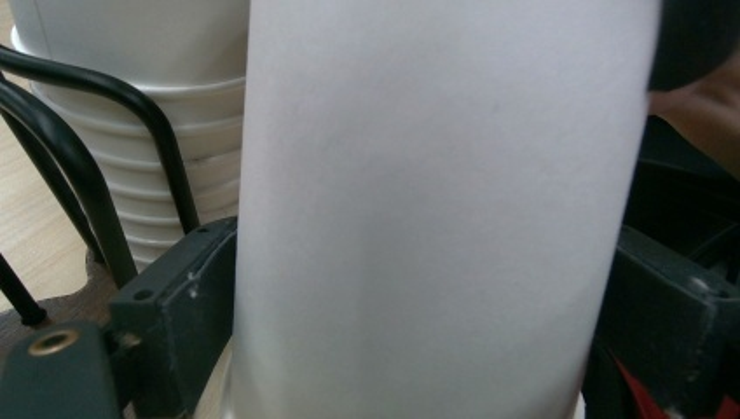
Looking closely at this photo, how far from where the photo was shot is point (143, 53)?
108 mm

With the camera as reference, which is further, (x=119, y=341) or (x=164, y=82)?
(x=164, y=82)

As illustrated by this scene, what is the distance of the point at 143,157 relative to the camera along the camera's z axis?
0.129 m

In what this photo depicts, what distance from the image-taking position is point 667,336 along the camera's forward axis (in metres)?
0.063

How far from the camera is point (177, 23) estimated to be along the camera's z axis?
10.8cm

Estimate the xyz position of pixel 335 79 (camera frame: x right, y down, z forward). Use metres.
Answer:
(-0.004, -0.017, 0.049)

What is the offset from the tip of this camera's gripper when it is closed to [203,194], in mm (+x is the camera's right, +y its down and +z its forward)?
(-74, -13, 32)

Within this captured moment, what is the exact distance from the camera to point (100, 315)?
0.174m

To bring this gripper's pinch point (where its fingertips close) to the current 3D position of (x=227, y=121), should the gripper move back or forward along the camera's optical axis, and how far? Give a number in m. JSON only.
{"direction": "forward", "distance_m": 0.020}

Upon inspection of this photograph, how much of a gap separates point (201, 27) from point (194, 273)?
79mm

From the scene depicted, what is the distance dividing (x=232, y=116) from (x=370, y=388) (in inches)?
4.29

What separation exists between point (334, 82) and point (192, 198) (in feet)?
0.366

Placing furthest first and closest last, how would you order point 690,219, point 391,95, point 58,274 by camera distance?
point 690,219 > point 58,274 > point 391,95

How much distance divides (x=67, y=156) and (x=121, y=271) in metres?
0.039

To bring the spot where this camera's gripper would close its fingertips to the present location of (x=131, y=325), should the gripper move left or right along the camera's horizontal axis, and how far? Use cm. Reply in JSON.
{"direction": "left", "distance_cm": 4.9}

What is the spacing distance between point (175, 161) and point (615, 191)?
123mm

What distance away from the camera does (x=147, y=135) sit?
0.399 ft

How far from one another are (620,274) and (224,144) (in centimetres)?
12.6

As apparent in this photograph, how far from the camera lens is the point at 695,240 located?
13.37 inches

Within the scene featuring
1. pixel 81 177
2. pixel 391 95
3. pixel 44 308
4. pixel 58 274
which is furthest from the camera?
pixel 58 274

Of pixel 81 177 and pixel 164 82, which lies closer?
pixel 81 177

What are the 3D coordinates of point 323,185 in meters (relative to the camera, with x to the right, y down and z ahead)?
(-0.006, -0.003, 0.053)

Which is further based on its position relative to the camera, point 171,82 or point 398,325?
point 171,82

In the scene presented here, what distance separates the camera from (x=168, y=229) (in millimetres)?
153

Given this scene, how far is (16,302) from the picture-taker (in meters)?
0.157

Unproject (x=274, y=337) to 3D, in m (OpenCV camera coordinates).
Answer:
(-0.016, 0.021, 0.062)

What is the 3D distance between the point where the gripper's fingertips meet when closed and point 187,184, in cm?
7.9
